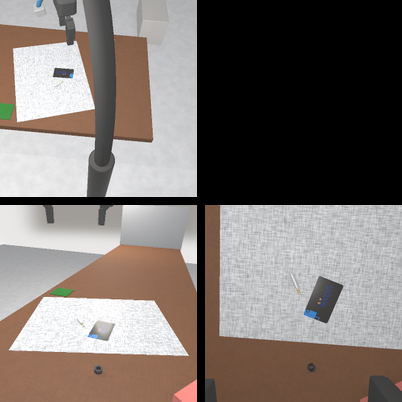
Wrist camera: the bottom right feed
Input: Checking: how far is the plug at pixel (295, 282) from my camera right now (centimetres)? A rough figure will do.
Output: 35
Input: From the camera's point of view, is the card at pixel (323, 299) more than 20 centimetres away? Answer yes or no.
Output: yes
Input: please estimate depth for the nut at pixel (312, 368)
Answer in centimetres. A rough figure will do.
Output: 39
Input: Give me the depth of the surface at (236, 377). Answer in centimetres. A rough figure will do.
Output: 39
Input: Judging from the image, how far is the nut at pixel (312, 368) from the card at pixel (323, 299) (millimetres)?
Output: 154
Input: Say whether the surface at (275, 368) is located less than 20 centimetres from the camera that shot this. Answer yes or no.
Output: no
